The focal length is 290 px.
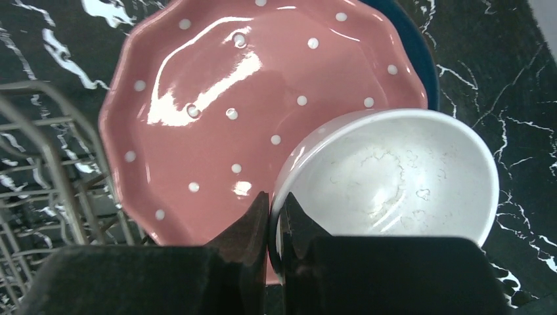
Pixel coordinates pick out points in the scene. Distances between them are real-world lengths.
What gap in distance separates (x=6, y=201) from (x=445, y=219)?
0.353 metres

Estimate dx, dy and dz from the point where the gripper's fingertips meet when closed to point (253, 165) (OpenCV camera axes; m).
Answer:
(-0.009, -0.014, 0.039)

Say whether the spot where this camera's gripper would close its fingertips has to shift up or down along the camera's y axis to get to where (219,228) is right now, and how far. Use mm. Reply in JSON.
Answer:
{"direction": "down", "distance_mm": 30}

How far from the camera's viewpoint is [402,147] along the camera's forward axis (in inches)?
5.66

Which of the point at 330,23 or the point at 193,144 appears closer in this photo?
the point at 330,23

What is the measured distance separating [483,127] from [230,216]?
20.0 centimetres

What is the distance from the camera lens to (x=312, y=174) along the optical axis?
0.484 feet

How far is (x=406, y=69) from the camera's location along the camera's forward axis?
15.0 cm

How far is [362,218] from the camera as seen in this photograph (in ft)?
0.538

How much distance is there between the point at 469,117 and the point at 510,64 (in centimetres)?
4.3

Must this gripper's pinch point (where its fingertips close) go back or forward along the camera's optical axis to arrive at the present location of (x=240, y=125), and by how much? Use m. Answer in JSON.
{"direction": "forward", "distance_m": 0.031}

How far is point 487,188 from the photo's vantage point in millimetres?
131

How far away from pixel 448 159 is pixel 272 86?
0.104m

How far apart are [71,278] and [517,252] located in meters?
0.318

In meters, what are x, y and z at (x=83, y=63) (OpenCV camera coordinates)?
(-0.152, -0.075, 0.218)

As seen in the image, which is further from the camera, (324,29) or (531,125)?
(531,125)

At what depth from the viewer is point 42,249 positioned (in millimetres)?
271

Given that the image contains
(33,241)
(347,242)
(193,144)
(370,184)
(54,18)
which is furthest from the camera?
(33,241)

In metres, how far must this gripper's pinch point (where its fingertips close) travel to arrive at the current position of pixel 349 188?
0.048

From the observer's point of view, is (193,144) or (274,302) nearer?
(193,144)

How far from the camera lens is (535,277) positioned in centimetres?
24.9

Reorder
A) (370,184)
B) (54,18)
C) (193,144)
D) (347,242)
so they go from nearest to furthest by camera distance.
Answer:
(347,242), (370,184), (193,144), (54,18)

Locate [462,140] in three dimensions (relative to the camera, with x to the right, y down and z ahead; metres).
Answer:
(0.080, -0.009, 0.123)

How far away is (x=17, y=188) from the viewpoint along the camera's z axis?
25.4 centimetres

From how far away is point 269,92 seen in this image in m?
0.174

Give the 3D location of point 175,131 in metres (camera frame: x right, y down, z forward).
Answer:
(-0.065, -0.018, 0.178)

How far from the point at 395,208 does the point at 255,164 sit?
90 millimetres
